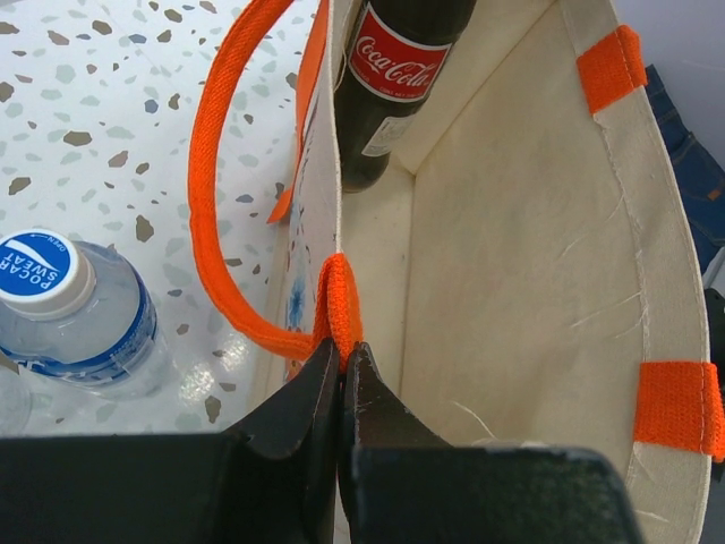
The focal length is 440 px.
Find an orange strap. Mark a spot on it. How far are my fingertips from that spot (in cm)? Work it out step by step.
Where the fingertips would meet: pixel (345, 348), depth ≈ 14.8 cm
Orange strap: pixel (681, 416), depth ≈ 18.6 cm
Forward = object depth − fingertip depth = 18.6 − 14.8 = 3.8 cm
Right of the fingertips ≈ 14.1 cm
Down from the fingertips ≈ 3.5 cm
Distance = √(forward² + right² + down²) = √(3.8² + 14.1² + 3.5²) = 15.0 cm
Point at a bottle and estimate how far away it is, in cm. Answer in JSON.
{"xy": [401, 42], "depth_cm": 24.7}
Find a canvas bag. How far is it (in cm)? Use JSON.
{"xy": [519, 252], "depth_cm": 29.8}
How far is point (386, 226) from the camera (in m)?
0.446
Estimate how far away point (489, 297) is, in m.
0.317
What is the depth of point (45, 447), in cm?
3.3
